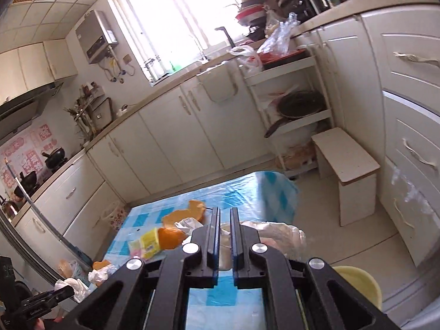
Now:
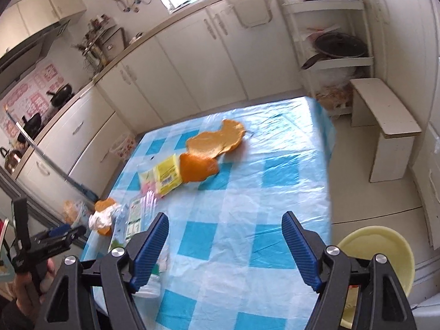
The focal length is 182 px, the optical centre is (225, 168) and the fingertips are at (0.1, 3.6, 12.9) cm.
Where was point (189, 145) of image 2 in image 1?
[164, 222]
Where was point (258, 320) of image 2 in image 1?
out of view
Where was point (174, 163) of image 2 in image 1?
[155, 235]
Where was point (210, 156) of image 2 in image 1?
[180, 230]
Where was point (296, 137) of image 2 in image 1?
[244, 209]
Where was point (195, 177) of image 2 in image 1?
[169, 246]
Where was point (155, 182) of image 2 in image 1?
[140, 249]
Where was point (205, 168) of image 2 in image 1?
[176, 239]
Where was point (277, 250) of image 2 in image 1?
[224, 293]
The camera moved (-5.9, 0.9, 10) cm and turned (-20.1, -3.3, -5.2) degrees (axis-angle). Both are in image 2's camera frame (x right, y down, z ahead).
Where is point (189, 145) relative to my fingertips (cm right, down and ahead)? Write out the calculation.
In image 1: (164, 222)
Lens distortion: too large to triangulate
Depth by eye ≈ 33.0 cm
Right of the camera ≈ -6.7 cm
Down from the camera ≈ -4.2 cm
Offset = (right, down, depth) - fingertips = (-6.7, -4.2, 33.0) - (0.1, 3.6, 12.9) = (-6.8, -7.8, 20.1) cm
Between the fingers? no
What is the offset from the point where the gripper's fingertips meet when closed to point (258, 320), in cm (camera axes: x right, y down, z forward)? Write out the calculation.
In image 1: out of view, so can't triangulate
Depth by eye ≈ 13.8 cm
Right of the camera ≈ 3.4 cm
Down from the camera ≈ 15.8 cm
Offset = (right, down, depth) - fingertips = (3.4, 15.8, 13.8) - (0.1, 3.6, 12.9) = (3.3, 12.2, 0.9) cm
Between the fingers? no
